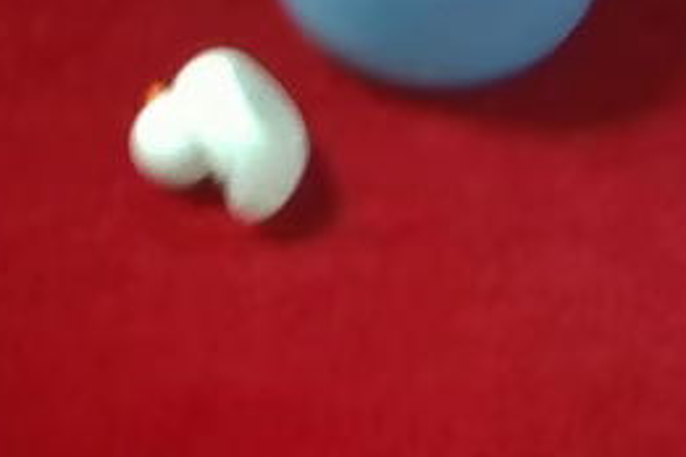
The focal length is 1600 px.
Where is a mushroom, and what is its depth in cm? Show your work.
Location: (224, 124)
Endpoints: (150, 92), (303, 168)
Size in pixels = √((303 - 150)² + (168 - 92)²) = 171 px
Real size ≈ 5.2 cm
Distance = focal length × real size / size in pixels = 1600 × 5.2 / 171 = 48.7 cm
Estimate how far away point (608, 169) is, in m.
0.492
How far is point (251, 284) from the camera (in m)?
0.468
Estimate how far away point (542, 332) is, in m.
0.458
